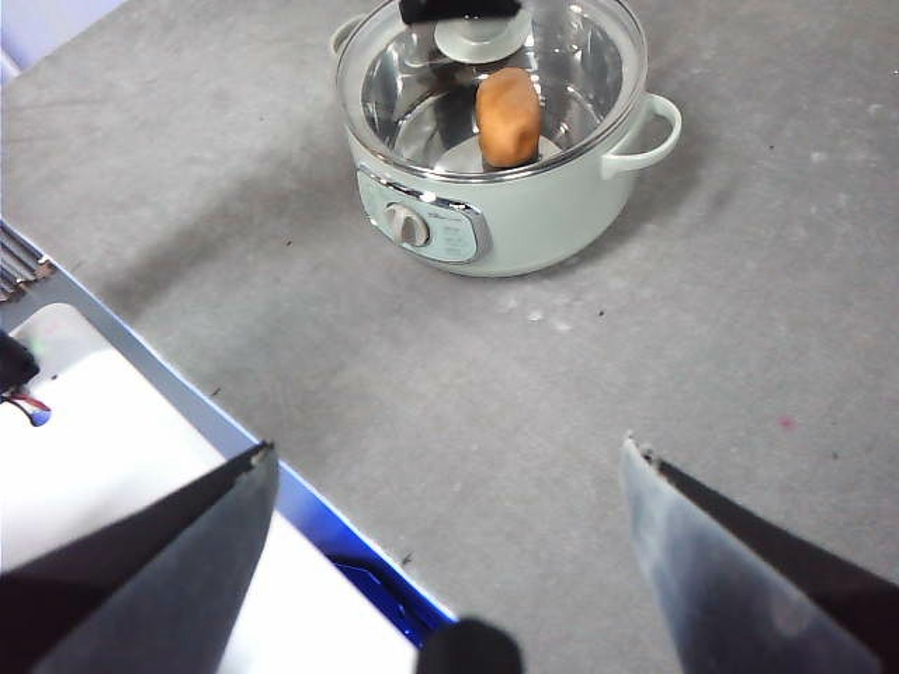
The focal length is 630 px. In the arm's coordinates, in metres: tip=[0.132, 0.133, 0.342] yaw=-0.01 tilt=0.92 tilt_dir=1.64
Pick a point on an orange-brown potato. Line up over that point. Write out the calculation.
Orange-brown potato: at (509, 118)
Spot straight below the gripper: (505, 637)
Offset right in the image ≈ 0.016 m
Offset up in the image ≈ 0.362 m
Image right, in the arm's axes = (cos(yaw), sin(yaw)) = (cos(-0.01), sin(-0.01)) = (1.000, -0.010)
Image up, in the arm's axes = (-sin(yaw), cos(yaw)) = (0.010, 1.000)
Move = offset right × image right + offset up × image up = 0.016 × (1.000, -0.010) + 0.362 × (0.010, 1.000) = (0.020, 0.362) m
Goal = tip + move = (0.132, 0.133) + (0.020, 0.362) = (0.152, 0.495) m
Distance to move = √(0.020² + 0.362²) = 0.363 m
Already lined up (within 0.02 m)? 0.363 ≥ 0.02, so no
